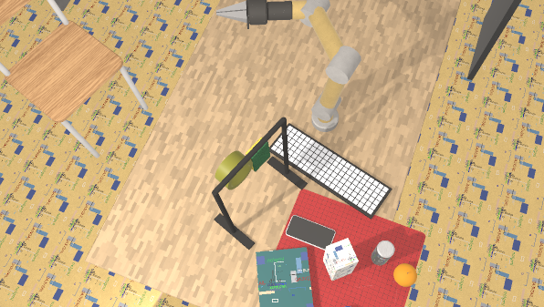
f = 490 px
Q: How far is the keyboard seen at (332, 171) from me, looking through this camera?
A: 5.5 ft
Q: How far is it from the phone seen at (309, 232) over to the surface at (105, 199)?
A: 4.6 ft
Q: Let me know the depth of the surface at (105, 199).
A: 8.5 ft
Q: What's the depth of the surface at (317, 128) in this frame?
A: 5.7 ft
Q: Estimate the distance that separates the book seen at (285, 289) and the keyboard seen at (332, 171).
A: 1.4 ft
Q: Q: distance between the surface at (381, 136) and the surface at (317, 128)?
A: 0.8 ft
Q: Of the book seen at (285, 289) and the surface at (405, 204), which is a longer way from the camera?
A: the surface at (405, 204)
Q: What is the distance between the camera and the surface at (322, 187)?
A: 5.5 ft
